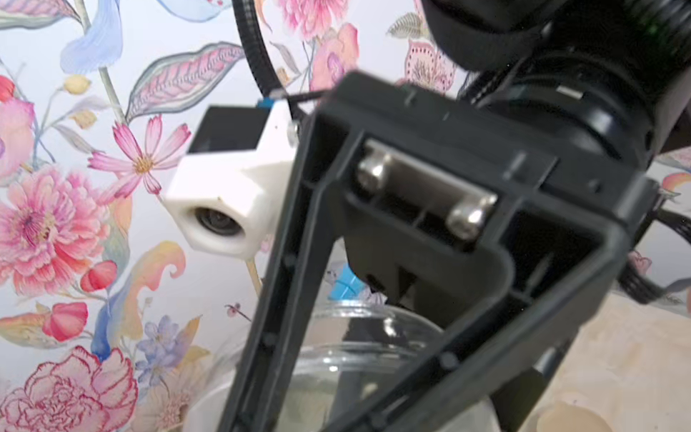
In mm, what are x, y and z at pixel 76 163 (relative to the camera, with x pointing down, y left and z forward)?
(-45, 260, 460)

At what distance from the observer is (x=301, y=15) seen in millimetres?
610

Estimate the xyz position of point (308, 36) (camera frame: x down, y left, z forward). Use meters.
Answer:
(-0.203, 0.048, 0.622)

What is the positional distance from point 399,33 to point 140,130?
0.40m

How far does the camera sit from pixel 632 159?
14.0 cm

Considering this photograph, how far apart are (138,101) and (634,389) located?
0.65m

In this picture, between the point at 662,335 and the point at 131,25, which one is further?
the point at 662,335

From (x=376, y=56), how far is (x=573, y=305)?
2.185ft

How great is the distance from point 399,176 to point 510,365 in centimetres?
3.7

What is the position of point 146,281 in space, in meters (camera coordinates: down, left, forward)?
(0.070, 0.224, 0.524)

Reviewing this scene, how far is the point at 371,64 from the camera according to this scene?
70.3 centimetres

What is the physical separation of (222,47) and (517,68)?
447 millimetres

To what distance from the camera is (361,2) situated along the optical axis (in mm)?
671

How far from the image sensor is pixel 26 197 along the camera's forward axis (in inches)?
17.11

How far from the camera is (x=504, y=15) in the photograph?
0.491ft

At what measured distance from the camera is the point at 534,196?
0.08 m

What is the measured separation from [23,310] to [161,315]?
0.458 ft

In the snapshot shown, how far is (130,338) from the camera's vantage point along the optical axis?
52.0 centimetres

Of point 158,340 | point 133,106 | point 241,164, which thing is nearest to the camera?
point 241,164

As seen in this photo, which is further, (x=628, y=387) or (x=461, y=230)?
(x=628, y=387)

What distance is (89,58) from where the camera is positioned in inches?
17.96

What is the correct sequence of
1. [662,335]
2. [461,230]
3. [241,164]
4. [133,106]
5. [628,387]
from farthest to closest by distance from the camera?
[662,335], [628,387], [133,106], [241,164], [461,230]

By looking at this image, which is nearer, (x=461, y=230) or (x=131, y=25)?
(x=461, y=230)
